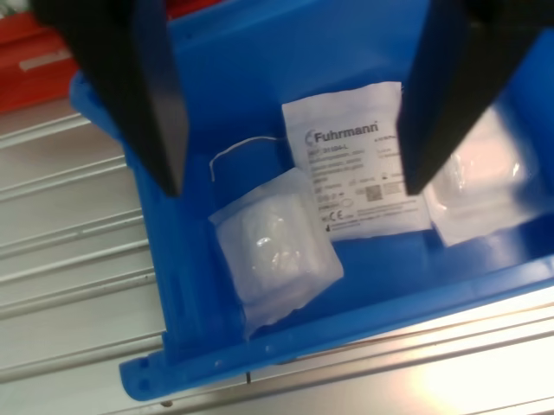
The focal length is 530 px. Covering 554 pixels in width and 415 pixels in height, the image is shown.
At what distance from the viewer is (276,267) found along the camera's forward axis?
0.28m

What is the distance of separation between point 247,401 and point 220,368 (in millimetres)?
124

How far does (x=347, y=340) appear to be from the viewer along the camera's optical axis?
18.6 cm

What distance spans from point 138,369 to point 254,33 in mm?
149

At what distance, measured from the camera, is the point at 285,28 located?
0.24 meters

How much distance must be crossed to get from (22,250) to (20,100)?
4.13 inches

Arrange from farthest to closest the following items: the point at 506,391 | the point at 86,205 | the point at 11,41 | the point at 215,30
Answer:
1. the point at 86,205
2. the point at 11,41
3. the point at 506,391
4. the point at 215,30

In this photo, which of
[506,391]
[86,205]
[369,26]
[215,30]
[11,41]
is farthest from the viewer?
[86,205]

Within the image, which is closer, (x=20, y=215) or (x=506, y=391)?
(x=506, y=391)

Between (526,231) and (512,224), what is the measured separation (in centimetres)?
1.1

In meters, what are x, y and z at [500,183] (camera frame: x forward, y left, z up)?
(0.287, -0.120, 0.010)

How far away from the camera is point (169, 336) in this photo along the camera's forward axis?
0.25 metres

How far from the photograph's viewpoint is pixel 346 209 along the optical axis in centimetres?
28.4

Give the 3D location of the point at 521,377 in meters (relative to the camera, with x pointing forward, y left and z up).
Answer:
(0.283, -0.130, -0.093)

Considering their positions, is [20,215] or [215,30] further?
[20,215]

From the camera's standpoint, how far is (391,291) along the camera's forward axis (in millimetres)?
304

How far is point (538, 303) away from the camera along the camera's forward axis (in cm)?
29.0

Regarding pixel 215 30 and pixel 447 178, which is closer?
pixel 215 30

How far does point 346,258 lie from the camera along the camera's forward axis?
1.025 feet

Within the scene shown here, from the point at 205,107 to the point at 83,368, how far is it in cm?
17.9

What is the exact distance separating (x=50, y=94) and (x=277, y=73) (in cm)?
18.3

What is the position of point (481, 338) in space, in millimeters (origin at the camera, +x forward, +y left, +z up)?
(291, -112, -75)

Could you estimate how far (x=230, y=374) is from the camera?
0.20m
